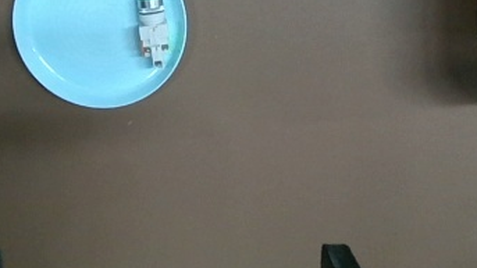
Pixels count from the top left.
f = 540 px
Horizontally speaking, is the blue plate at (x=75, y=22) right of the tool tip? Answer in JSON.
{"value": false}
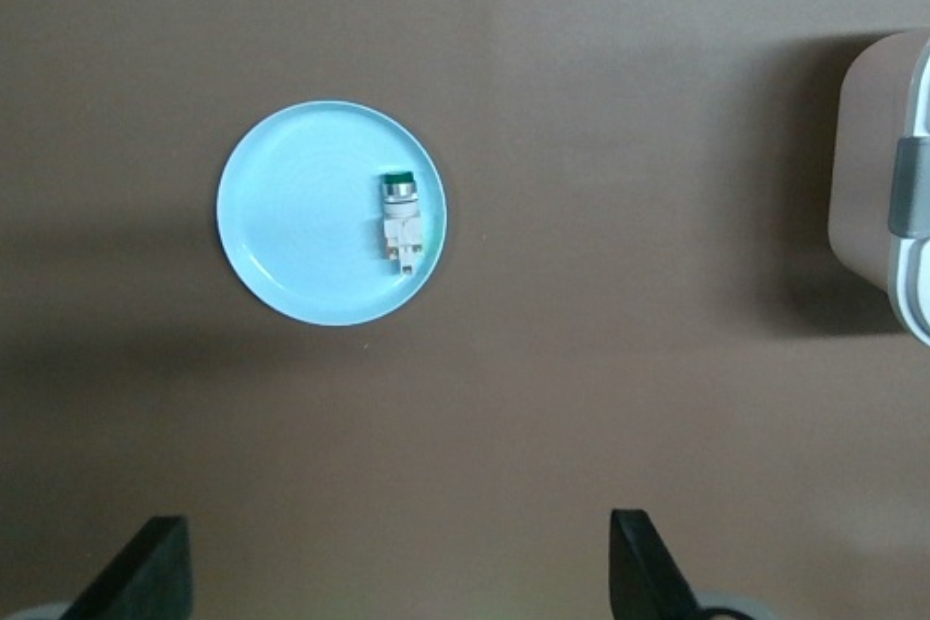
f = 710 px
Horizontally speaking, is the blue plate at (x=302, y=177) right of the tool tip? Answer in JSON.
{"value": false}
